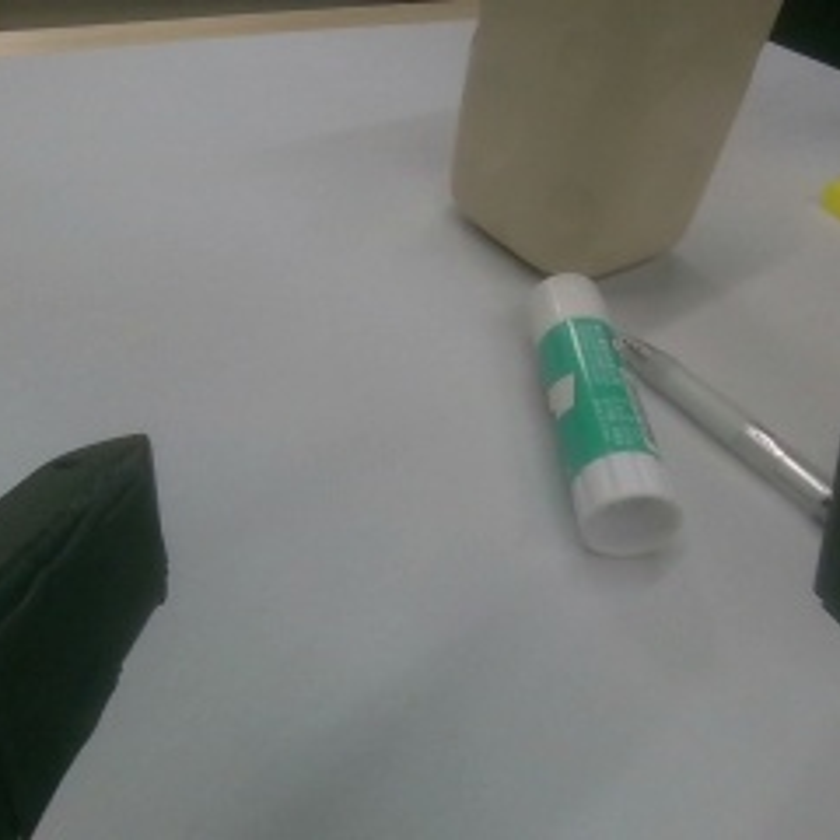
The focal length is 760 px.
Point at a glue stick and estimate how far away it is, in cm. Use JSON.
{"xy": [624, 505], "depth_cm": 18.3}
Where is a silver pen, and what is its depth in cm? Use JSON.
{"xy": [719, 414], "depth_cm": 23.3}
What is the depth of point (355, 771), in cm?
15.1
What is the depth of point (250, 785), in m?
0.146
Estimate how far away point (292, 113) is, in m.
0.371
